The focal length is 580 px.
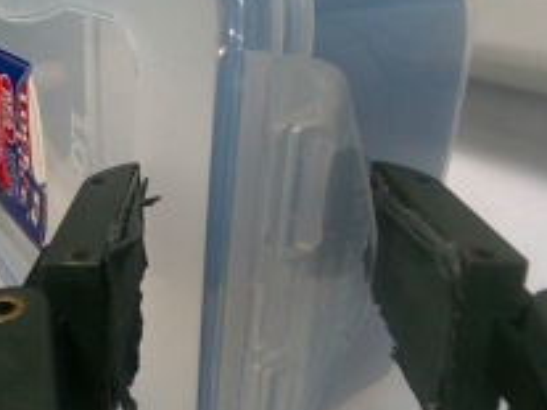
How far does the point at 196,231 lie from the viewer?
0.294 feet

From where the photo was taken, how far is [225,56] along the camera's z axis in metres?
0.08

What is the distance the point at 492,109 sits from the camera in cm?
25.7

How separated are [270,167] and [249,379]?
0.114ft

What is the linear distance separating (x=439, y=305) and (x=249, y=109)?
1.41 inches

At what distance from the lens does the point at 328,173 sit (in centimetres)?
9.1

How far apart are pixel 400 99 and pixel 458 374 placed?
0.05m

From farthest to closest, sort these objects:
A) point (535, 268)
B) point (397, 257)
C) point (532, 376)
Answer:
1. point (535, 268)
2. point (397, 257)
3. point (532, 376)

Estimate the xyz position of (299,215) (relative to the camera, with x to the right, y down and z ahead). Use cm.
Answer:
(0.4, 0.2, 8.9)

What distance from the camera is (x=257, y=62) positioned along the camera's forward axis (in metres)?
0.08

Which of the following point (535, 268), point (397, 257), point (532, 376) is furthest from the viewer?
point (535, 268)

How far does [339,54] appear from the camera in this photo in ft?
0.30

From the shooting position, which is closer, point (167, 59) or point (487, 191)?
point (167, 59)

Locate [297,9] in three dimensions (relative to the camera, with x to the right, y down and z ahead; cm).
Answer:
(0.3, -2.7, 7.8)

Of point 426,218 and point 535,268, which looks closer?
point 426,218

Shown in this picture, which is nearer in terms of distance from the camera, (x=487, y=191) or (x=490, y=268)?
(x=490, y=268)

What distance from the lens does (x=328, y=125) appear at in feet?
0.29

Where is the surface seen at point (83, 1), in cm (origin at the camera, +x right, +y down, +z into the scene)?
(-4.3, -4.6, 12.3)

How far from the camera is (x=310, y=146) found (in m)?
0.09

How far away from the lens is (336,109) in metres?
0.09

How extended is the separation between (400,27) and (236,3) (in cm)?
3.3

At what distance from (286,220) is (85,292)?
0.03 meters
